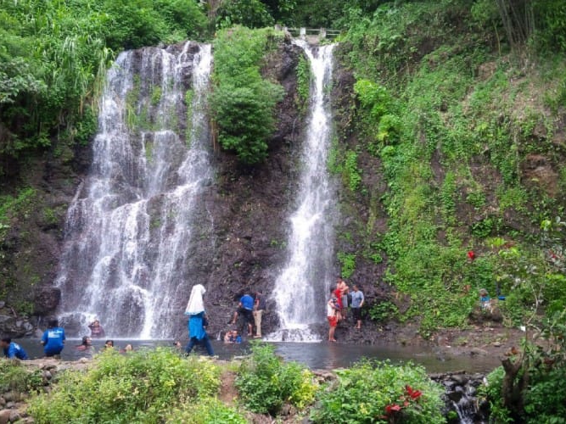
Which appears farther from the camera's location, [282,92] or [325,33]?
[325,33]

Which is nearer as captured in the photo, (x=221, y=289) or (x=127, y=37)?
(x=221, y=289)

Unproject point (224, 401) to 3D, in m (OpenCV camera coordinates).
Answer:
(-0.90, 2.90, 8.82)

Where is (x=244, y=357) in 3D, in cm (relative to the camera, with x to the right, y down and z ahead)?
(-65, 247, 976)

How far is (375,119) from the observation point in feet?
70.8

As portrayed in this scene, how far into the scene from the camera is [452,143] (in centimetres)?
1919

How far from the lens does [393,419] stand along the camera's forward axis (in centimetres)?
816

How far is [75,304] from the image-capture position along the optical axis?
60.5ft

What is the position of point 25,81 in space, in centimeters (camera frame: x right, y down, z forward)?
(-882, -447, 1984)

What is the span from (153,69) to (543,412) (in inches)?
809

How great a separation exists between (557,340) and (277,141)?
15066mm

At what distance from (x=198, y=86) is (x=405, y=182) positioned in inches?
389

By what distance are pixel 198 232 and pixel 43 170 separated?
6.52 meters

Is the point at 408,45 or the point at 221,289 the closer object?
the point at 221,289

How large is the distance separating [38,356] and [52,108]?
11.4m

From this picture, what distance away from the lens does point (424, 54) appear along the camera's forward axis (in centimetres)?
2289

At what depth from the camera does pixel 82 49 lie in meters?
23.3

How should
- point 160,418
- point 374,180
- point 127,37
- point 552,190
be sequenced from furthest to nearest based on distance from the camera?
point 127,37, point 374,180, point 552,190, point 160,418

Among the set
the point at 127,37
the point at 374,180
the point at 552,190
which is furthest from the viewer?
the point at 127,37

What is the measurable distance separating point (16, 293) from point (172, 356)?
11.7 m

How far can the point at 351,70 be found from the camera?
23.7 meters

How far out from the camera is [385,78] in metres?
23.0

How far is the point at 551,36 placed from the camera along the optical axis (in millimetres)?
19131
